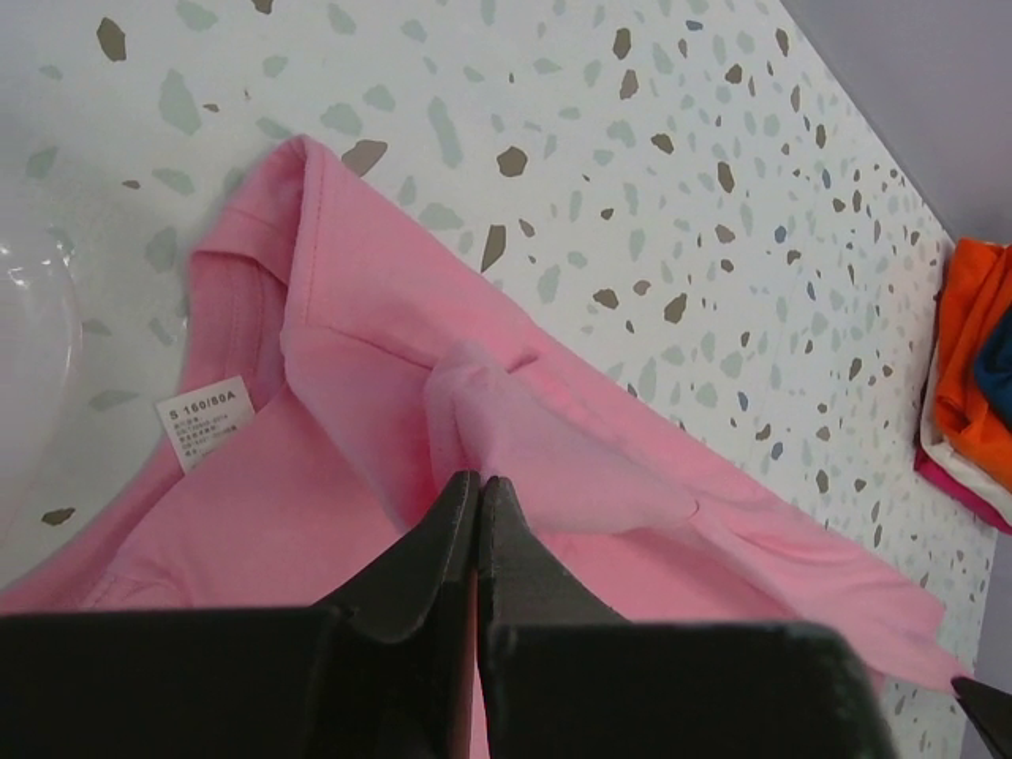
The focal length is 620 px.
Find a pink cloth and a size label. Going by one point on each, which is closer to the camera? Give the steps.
Pink cloth: pixel (396, 375), depth ~ 26.0 cm
Size label: pixel (201, 418), depth ~ 22.9 cm
Compare the depths: 22.9 < 26.0
Answer: size label
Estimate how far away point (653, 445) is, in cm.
36.4
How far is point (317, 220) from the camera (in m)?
0.239
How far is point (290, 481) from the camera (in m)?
0.247
